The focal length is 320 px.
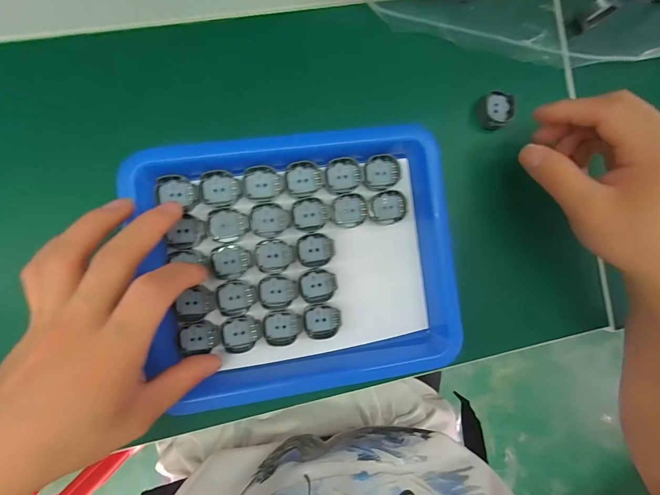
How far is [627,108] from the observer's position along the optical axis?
18.6 cm

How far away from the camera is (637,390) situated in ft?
0.823

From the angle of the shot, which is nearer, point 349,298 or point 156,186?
point 156,186

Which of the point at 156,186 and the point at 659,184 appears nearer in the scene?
the point at 659,184

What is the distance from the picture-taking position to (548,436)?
1.035m

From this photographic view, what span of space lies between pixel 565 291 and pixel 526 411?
1040 mm

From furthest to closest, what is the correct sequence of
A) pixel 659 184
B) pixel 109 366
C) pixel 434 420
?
1. pixel 434 420
2. pixel 659 184
3. pixel 109 366

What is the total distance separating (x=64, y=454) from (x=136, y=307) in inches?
2.98

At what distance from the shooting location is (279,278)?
234mm

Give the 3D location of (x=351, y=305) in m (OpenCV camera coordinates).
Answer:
(0.017, 0.046, 0.255)

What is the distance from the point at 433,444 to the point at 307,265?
0.177 m

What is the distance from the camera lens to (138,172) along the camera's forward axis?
0.208m

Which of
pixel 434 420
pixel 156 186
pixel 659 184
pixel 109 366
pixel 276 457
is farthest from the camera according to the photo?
pixel 434 420

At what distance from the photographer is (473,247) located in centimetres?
29.1

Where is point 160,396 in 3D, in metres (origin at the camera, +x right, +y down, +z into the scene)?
(-0.098, 0.086, 0.187)

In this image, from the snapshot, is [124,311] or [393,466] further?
[393,466]

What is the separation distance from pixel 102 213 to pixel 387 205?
18.3cm

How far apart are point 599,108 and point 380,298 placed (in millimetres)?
184

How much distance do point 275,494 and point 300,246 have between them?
0.166 metres

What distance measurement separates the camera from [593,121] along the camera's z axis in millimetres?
196

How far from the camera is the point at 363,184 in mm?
241

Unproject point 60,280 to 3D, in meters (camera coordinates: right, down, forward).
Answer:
(-0.136, 0.017, 0.163)

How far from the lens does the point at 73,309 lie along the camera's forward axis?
160 mm
